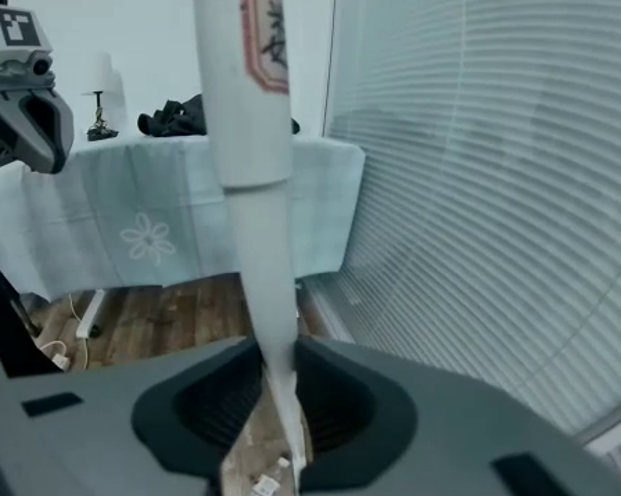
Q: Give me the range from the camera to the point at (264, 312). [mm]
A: 93
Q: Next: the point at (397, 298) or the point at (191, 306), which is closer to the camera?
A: point at (397, 298)
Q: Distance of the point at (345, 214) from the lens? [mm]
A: 661
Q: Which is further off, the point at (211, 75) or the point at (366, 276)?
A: point at (366, 276)
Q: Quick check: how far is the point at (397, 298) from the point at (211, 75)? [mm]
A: 629
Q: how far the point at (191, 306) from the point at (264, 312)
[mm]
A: 1025
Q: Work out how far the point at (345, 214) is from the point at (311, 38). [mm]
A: 747
